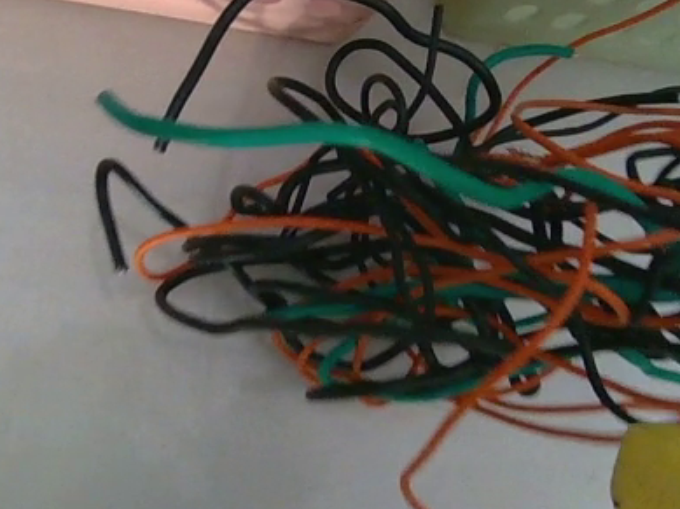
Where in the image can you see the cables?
(467, 259)

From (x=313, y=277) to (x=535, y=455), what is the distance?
0.269ft

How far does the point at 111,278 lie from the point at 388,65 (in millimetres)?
101

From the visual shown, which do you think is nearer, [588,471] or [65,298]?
[65,298]

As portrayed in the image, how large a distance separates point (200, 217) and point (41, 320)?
47mm

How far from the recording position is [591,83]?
0.23m

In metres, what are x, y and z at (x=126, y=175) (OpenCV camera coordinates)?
(-0.054, -0.020, 0.168)

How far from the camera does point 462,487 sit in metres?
0.19

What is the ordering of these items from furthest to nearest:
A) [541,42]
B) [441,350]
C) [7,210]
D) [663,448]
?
1. [541,42]
2. [441,350]
3. [7,210]
4. [663,448]

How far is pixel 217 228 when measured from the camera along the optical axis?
15.6 cm

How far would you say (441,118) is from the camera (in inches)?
8.10

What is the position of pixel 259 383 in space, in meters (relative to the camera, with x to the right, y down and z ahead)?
(-0.021, 0.032, 0.175)

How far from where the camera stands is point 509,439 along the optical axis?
0.648ft

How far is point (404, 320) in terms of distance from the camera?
15.8cm

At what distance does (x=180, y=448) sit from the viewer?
16.6 cm

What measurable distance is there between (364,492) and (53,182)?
111 millimetres

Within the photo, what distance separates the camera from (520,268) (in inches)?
5.59

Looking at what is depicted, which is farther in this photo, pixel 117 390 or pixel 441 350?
pixel 441 350
